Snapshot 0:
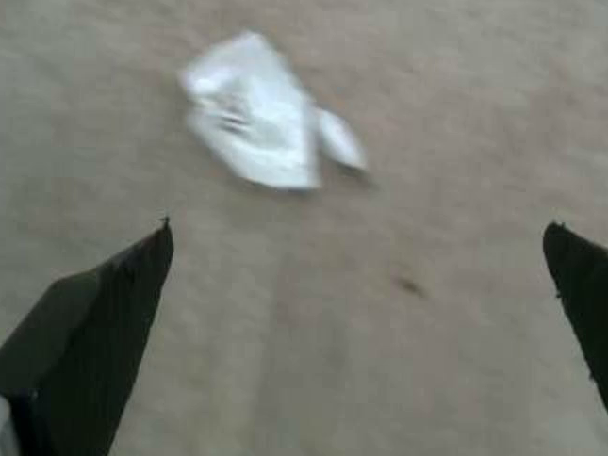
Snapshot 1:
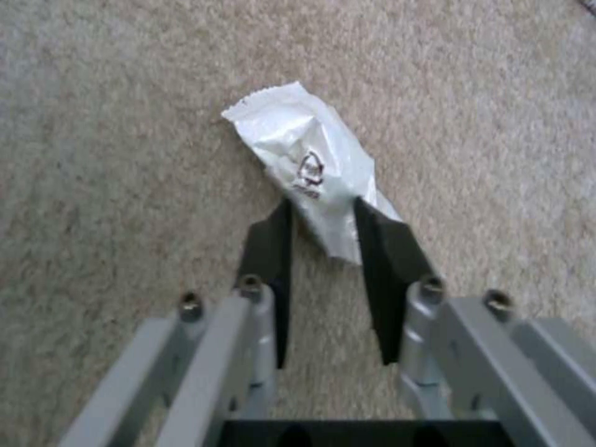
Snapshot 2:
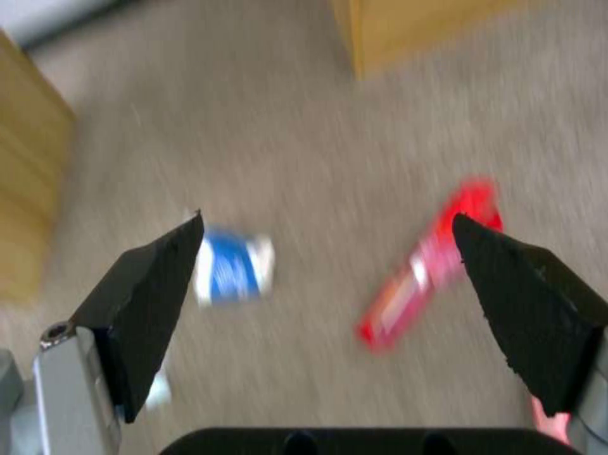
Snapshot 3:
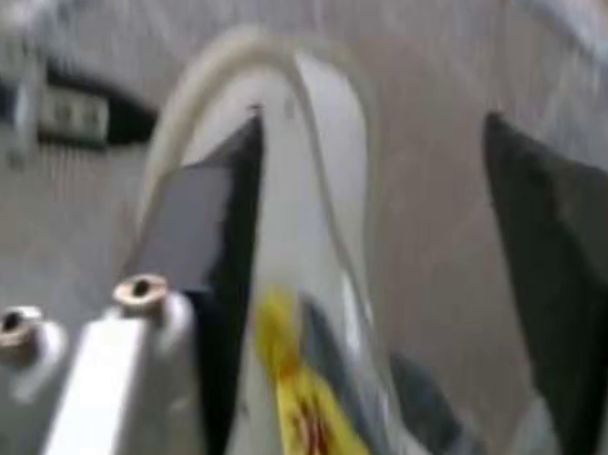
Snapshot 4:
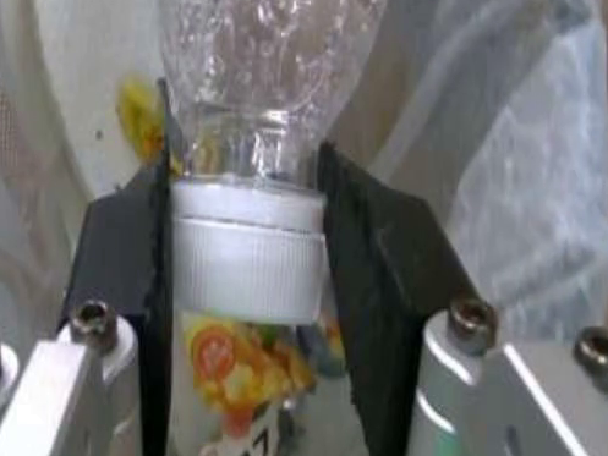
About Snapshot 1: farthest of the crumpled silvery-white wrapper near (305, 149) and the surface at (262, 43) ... surface at (262, 43)
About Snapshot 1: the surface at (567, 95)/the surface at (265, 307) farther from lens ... surface at (567, 95)
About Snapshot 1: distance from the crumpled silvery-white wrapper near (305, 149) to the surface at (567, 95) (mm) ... 188
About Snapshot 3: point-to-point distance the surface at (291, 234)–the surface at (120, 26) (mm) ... 73
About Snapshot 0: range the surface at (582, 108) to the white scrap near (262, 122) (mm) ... 178
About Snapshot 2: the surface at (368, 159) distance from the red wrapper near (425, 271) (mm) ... 190
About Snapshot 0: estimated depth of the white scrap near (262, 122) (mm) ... 242
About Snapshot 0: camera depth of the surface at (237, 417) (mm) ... 215
